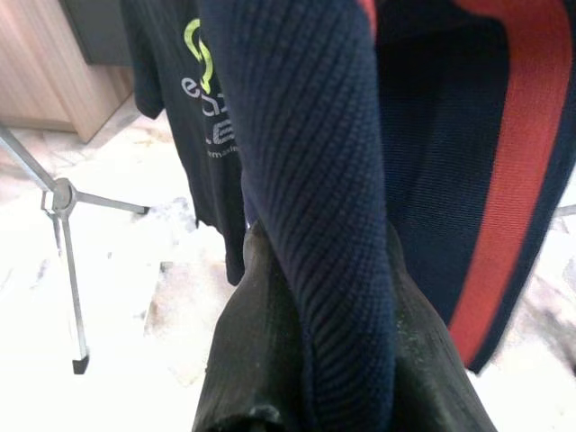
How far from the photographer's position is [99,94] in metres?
1.220

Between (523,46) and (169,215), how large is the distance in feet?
3.288

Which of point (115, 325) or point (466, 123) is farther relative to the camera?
point (115, 325)

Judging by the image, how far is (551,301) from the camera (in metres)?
0.870

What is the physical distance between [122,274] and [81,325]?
172mm

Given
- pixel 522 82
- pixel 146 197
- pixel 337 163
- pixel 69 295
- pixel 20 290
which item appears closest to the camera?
pixel 337 163

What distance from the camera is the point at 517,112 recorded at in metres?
0.093

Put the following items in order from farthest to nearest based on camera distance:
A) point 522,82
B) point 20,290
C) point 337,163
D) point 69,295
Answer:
point 20,290
point 69,295
point 522,82
point 337,163

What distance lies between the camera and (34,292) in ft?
2.829

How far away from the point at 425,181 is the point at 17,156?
0.719 meters

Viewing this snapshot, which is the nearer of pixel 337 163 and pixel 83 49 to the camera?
pixel 337 163

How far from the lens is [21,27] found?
3.094 ft

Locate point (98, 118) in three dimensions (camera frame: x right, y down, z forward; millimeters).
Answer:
(-651, -344, 1229)

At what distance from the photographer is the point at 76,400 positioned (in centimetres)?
71.3

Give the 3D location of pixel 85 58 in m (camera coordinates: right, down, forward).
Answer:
(-0.652, -0.516, 1.148)

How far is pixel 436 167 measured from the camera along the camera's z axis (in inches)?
4.11

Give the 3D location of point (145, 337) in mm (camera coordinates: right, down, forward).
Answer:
(-314, 261, 790)

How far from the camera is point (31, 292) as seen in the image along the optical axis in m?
0.862

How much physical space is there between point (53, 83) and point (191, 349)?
88.3 centimetres

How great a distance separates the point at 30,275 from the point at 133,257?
251mm

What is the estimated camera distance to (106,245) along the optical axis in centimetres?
94.4

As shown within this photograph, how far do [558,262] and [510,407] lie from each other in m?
0.436

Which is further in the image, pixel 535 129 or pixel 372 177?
pixel 535 129
